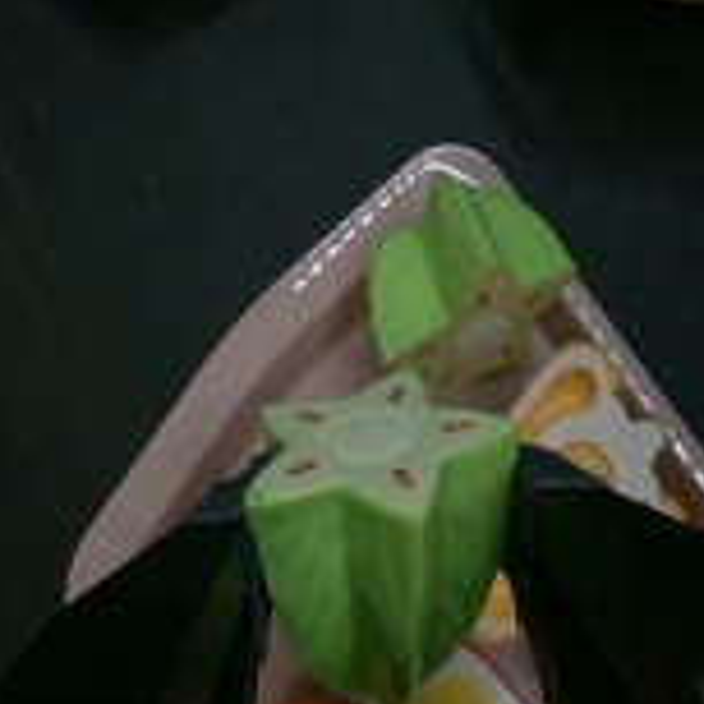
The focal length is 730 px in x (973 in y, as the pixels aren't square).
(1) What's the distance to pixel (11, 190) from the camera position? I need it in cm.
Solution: About 20.8cm.
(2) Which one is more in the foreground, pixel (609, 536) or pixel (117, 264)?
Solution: Pixel (609, 536).
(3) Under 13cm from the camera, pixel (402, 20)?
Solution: Nope.
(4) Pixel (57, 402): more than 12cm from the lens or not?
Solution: Yep.
